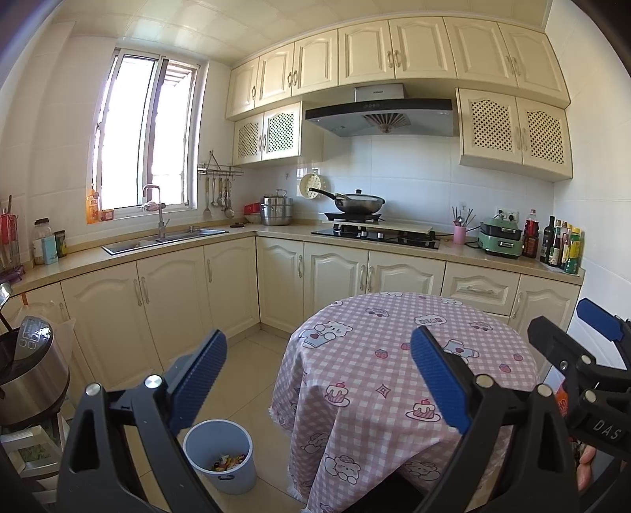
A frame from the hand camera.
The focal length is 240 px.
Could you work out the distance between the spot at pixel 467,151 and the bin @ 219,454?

approximately 75.5 in

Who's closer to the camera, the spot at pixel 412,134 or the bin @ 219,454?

the bin @ 219,454

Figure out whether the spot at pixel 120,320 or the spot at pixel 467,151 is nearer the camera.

the spot at pixel 120,320

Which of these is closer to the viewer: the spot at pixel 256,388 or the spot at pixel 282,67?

the spot at pixel 256,388

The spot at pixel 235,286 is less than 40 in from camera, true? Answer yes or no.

no

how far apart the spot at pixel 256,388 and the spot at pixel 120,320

approximately 32.7 in

